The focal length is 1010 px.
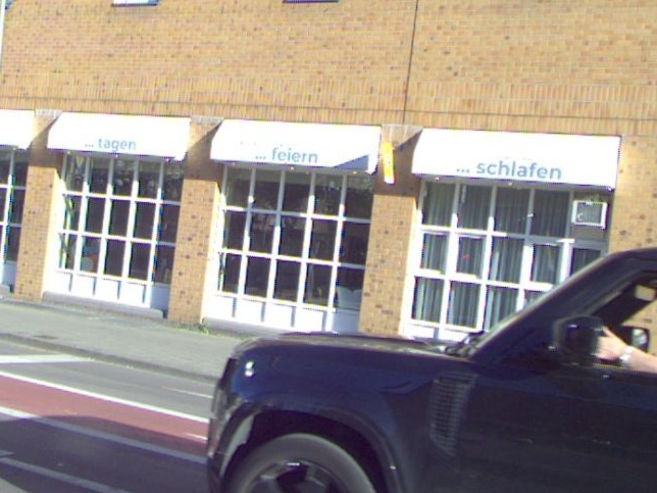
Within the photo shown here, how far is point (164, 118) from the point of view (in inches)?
772

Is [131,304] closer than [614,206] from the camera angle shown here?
No

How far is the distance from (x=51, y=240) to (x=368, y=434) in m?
16.8

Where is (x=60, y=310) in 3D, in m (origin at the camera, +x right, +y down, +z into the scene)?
(-5.35, 1.24, 19.54)

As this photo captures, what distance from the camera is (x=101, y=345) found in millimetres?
15147

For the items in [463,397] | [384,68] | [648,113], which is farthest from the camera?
[384,68]

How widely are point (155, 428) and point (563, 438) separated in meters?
5.57

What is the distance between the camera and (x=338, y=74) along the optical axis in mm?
18328

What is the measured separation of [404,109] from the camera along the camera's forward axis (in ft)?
58.5

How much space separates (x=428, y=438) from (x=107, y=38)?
17.3m

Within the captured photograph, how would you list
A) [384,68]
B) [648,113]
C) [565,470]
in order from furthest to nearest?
[384,68] > [648,113] > [565,470]

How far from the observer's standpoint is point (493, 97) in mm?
17284

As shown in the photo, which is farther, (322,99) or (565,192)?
(322,99)

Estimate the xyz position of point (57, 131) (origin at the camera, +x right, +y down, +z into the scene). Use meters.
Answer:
(-5.56, -2.30, 20.15)

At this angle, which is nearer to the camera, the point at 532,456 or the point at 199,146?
the point at 532,456

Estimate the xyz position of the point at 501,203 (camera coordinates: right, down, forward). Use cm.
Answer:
(280, -69, 1753)

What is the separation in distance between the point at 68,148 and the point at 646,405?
17252mm

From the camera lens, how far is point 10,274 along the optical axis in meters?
21.2

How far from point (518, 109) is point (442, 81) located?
1391mm

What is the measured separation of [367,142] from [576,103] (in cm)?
338

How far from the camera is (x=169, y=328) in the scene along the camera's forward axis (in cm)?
1908

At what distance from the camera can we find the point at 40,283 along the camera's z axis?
20530 millimetres

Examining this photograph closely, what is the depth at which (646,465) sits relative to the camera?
13.8 feet
